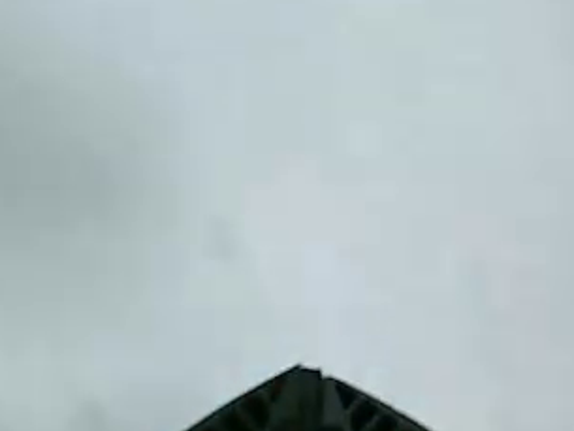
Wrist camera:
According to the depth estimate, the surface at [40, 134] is 17.9 centimetres from the camera.
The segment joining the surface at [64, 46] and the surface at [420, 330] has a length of 9.1 centimetres.
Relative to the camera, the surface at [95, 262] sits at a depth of 18.1 centimetres.
